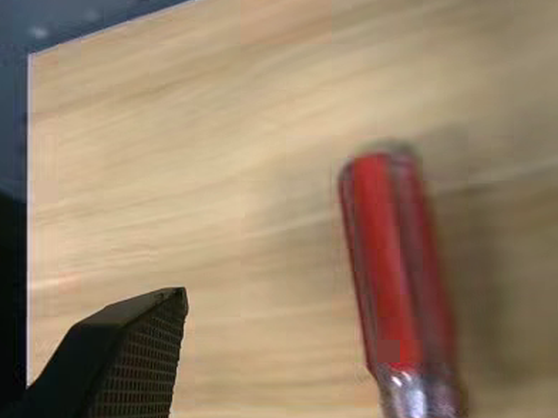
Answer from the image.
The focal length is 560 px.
Checking: how far is the point at (242, 149) from my camera right now? Answer: 19.7 cm
Which is farther away in this picture, the point at (309, 240) or the point at (262, 49)? Answer: The point at (262, 49)
Tell me how far into the scene the point at (37, 235) sits, measured from the camera. Answer: 22.2 cm
What depth would a depth sensor at the camera report for the point at (309, 134)? Answer: 18.9 cm
